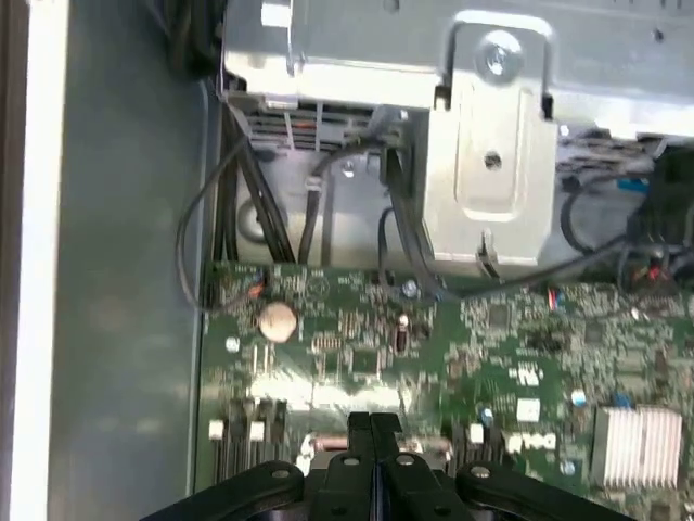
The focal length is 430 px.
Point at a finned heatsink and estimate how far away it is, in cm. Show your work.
Location: (637, 445)
Edge pixels: (594, 447), (680, 447)
Apparent span = 680 − 594 = 86 px
Physical span ≈ 4.9 cm
Depth = focal length × physical span ÷ apparent span = 430 × 4.9 ÷ 86 = 24.5 cm
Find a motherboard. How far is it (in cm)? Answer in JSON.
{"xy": [562, 384], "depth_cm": 24.8}
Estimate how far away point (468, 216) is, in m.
0.155
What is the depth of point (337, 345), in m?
0.237
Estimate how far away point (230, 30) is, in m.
0.140
